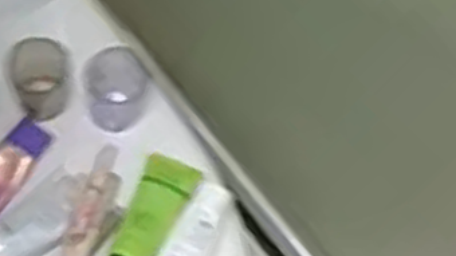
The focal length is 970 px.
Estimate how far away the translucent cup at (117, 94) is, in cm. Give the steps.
Edge pixels: (117, 45), (117, 132)
Actual span ≈ 8.8 cm
Span in pixels = 132 - 45 = 87 px
Distance from the camera = focal length · actual span / span in pixels = 970 · 8.8 / 87 = 98.1 cm
